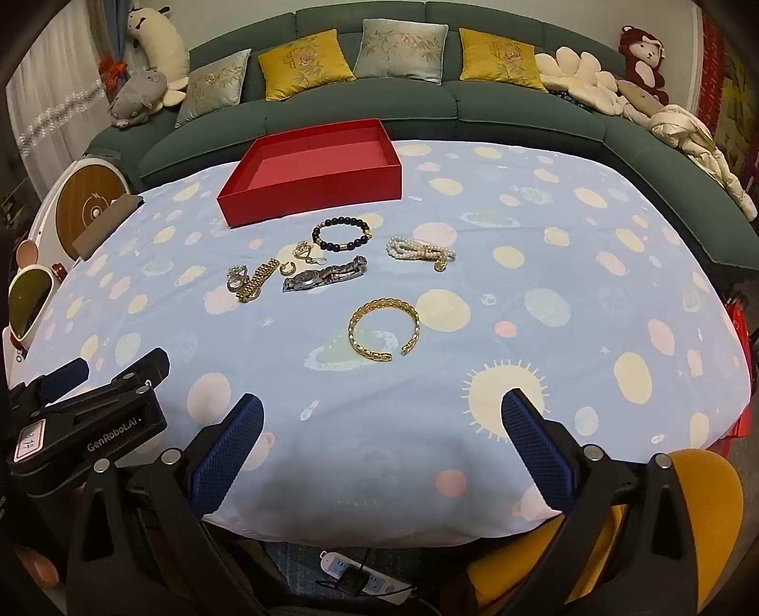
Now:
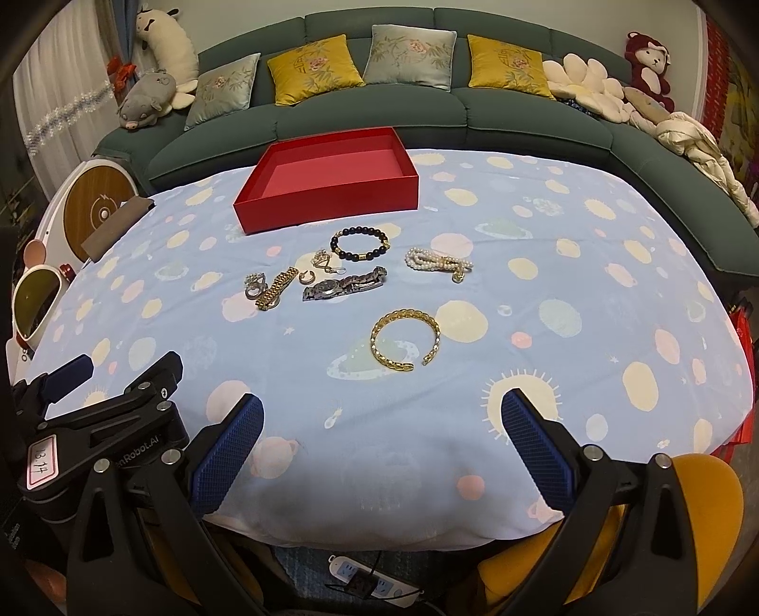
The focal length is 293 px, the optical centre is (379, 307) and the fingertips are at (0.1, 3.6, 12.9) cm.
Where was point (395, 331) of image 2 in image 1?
[374, 321]
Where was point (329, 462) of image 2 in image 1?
[305, 455]
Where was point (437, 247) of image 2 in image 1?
[419, 236]
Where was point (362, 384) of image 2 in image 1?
[339, 375]
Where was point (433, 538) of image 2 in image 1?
[413, 535]
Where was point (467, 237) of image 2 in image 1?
[451, 226]
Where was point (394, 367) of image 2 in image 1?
[372, 358]
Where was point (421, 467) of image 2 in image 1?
[400, 461]
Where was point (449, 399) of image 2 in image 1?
[429, 390]
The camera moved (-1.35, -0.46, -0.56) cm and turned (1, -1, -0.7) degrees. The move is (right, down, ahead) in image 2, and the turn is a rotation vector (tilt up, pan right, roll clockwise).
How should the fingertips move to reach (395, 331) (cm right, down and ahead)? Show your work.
Match in image 1: (374, 321)
Lens distortion: small
Without the rotation = (374, 321) rotated by (-1, 1, 0.7) degrees = (379, 326)
Parallax in x = 379 - 395 = -16 px
Pixels from centre = 379 - 379 = 0 px
Depth = (focal length * move right - pixels from centre * move ahead) / parallax = (293 * (-1.35) - 0 * (-0.56)) / (-16) = (-395.55 - 0) / (-16) = -395.55 / (-16) = 24.7 cm
Right of the camera = (x - centre x) * depth / focal length = (395 - 379) * 24.7 / 293 = 1.3 cm
Down from the camera = (y - centre y) * depth / focal length = (331 - 307) * 24.7 / 293 = 2.0 cm
Offset = (right, down, depth) - fingertips = (1.3, 2.0, 24.7) - (0.1, 3.6, 12.9) = (1.2, -1.6, 11.8) cm
Between the fingers? no
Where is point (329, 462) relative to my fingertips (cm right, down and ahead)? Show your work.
Match in image 1: (305, 455)
Lens distortion: too large to triangulate
Depth by eye ≈ 18.3 cm
Right of the camera ≈ -3.5 cm
Down from the camera ≈ 10.9 cm
Offset = (right, down, depth) - fingertips = (-3.5, 10.9, 18.3) - (0.1, 3.6, 12.9) = (-3.6, 7.3, 5.4) cm
Between the fingers? no
